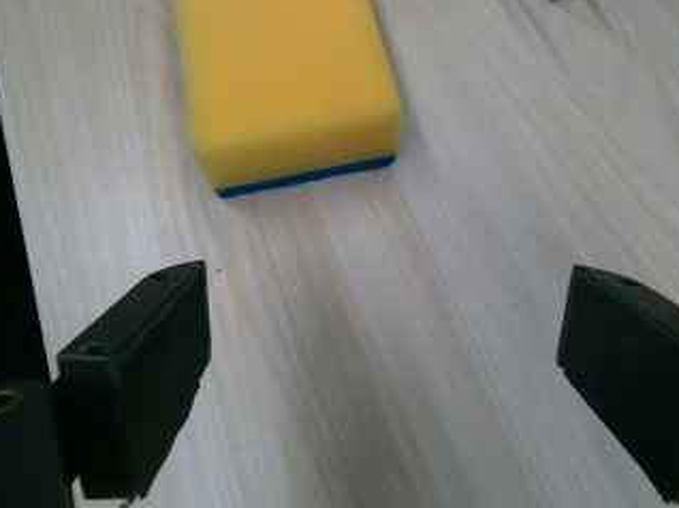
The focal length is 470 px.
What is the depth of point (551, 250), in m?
0.167
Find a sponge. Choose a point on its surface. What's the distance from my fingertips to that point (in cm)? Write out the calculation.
Where the fingertips would meet: at (375, 278), depth ~ 11.2 cm
Sponge: at (293, 107), depth ~ 14.8 cm
Ahead = object depth - fingertip depth = 14.8 - 11.2 = 3.6 cm
Right of the fingertips ~ -2.3 cm
Down from the fingertips ~ -5.2 cm
Straight-line distance = sqrt(ahead**2 + right**2 + down**2) = sqrt(3.6**2 + (-2.3)**2 + (-5.2)**2) = 6.7 cm
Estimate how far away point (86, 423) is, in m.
0.063
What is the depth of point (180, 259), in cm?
16.9
